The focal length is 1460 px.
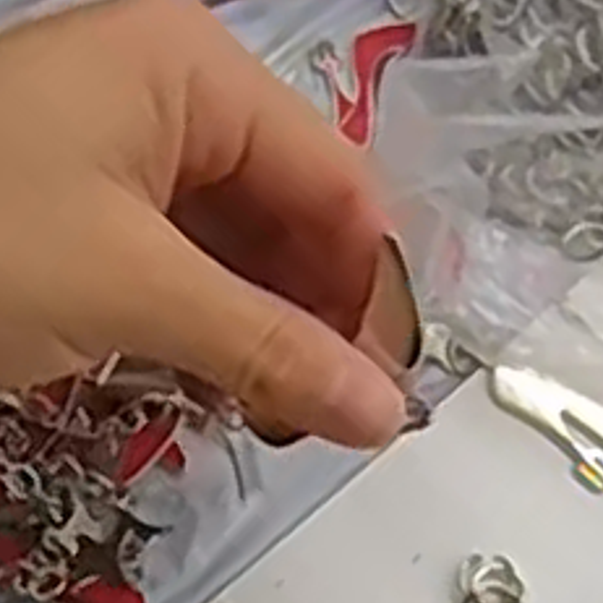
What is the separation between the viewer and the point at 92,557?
1.031ft

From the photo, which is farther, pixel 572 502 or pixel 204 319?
pixel 572 502

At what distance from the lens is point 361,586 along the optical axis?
0.321m

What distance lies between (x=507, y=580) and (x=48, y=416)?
10.8 cm

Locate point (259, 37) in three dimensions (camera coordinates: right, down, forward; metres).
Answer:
(-0.011, -0.068, 0.385)

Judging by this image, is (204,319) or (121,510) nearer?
(204,319)

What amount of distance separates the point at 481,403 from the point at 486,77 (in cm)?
7.4

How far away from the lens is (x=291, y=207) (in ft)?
0.836

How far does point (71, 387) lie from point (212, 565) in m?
0.051

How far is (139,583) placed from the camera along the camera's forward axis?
0.317 metres

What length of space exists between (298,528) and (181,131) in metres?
0.118

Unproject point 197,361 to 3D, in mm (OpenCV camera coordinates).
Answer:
(-17, 10, 243)

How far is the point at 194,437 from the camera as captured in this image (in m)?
0.334

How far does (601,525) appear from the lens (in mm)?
328

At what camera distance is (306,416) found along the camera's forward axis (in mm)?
253

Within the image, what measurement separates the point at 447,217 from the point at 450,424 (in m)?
0.049

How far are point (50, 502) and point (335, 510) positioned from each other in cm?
6.4

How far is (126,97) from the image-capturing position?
0.232 metres

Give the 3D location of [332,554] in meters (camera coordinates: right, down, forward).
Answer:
(0.007, 0.056, 0.324)

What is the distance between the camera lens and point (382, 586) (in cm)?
32.1
